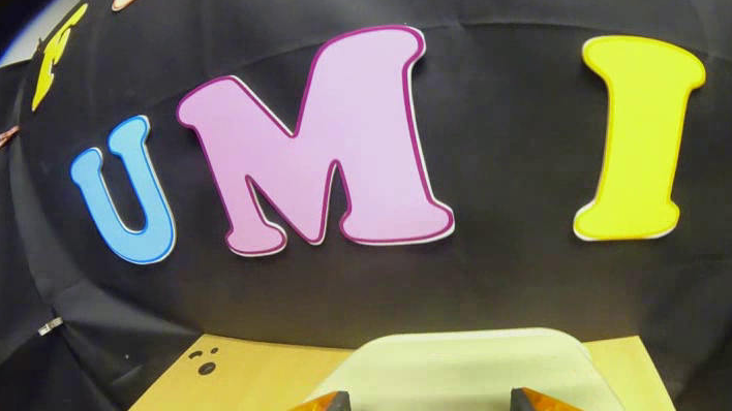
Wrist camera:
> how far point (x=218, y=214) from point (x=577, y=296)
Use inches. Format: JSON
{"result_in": 22.3}
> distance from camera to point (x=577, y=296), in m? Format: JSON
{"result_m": 0.401}
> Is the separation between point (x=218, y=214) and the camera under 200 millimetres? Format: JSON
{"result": false}
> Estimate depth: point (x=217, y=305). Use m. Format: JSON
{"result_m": 0.643}
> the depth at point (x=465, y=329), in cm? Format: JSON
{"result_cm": 49.7}
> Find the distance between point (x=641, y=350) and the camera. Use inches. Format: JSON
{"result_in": 16.1}
